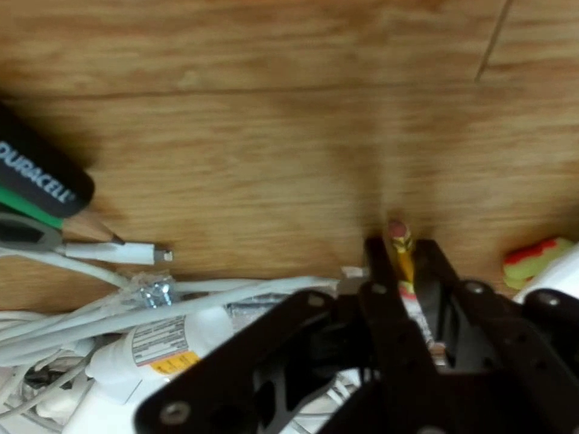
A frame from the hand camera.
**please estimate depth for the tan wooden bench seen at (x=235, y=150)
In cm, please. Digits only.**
11.6

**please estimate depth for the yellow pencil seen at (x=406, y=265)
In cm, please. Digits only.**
16.3

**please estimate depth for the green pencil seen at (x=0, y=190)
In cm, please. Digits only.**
11.4

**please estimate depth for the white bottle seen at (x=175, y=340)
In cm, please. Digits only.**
17.3

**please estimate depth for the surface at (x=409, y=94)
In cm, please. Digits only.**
9.8

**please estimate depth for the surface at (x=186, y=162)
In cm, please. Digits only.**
12.1

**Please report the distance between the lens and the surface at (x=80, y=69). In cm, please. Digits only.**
9.3

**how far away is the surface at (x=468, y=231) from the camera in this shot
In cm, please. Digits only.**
15.8

